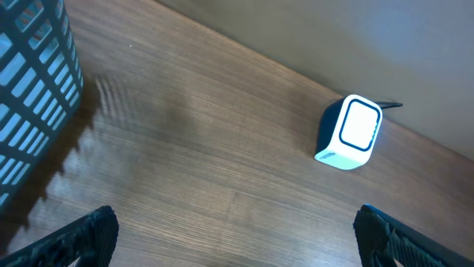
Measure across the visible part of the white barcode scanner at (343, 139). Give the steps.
Real span ≈ 13.8 cm
Edges: (329, 164), (368, 99)
Span in pixels = √((368 − 329)² + (164 − 99)²) = 76 px
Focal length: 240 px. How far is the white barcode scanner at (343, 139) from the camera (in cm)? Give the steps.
Depth = focal length × real span / span in pixels = 240 × 13.8 / 76 = 43.6 cm
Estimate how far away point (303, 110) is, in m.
0.497
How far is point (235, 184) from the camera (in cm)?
40.7
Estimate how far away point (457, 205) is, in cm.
56.5
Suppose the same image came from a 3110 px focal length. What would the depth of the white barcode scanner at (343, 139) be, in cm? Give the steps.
Depth = focal length × real span / span in pixels = 3110 × 13.8 / 76 = 564.7 cm
